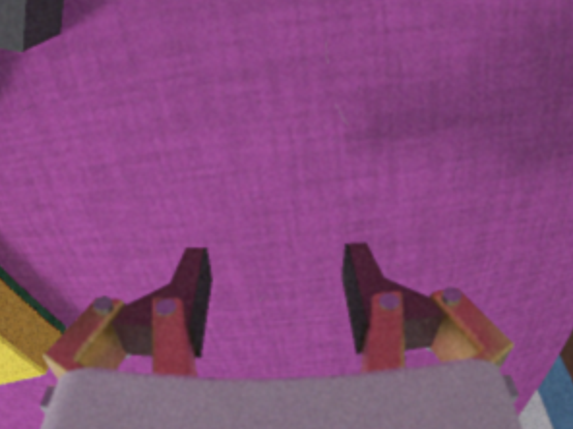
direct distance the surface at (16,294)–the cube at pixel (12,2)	0.17 m
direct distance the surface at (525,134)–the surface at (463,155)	0.03 m
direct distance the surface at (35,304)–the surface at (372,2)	0.23 m
